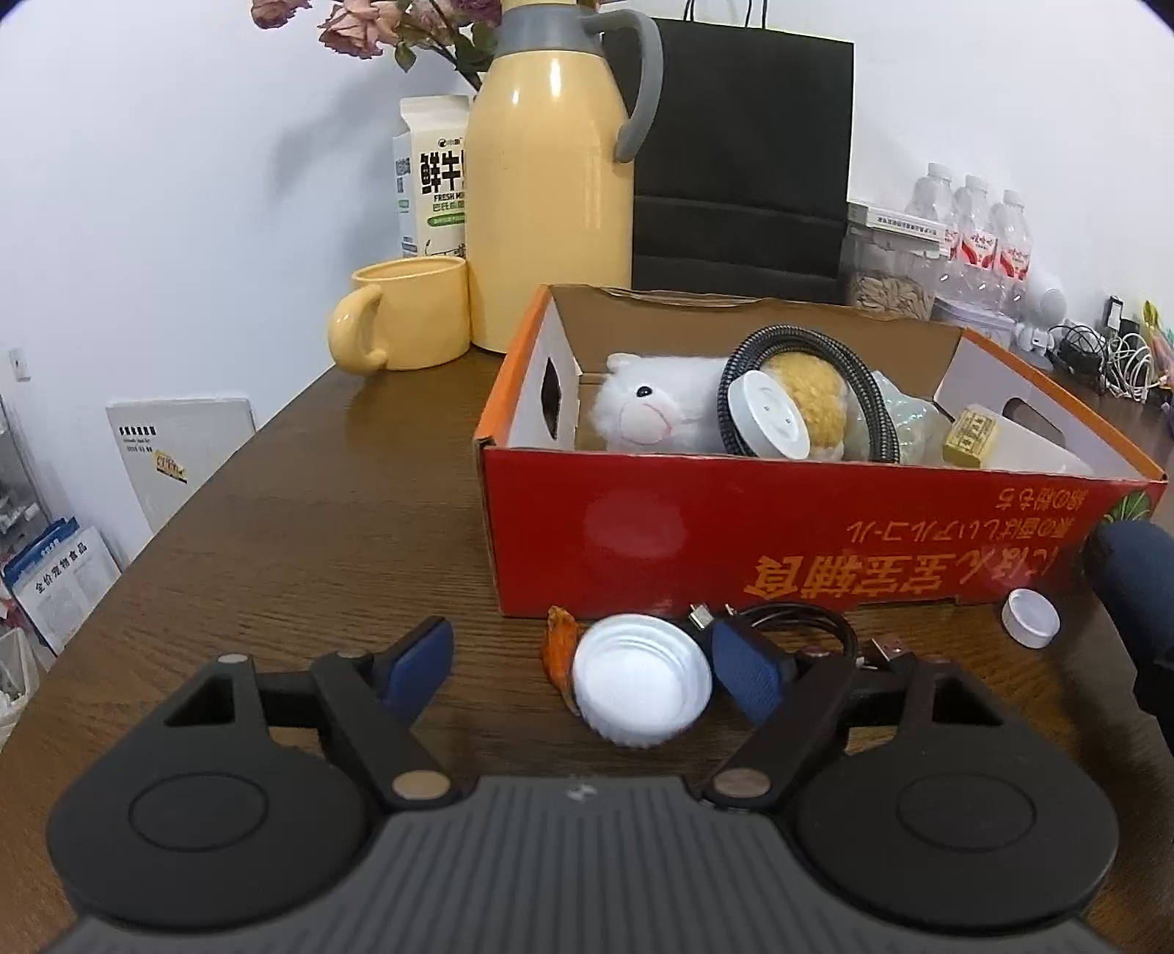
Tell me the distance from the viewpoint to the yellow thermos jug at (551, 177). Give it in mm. Roughly 351 mm.
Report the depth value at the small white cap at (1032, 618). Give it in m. Somewhere near 0.169 m.
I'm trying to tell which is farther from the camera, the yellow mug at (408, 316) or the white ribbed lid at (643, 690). The farther one is the yellow mug.
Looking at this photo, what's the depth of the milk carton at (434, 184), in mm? It's 425 mm away.
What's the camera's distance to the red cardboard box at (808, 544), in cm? It's roughly 16.8 cm from the lens.
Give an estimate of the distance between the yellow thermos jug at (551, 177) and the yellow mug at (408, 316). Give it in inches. It comes to 5.9 in.
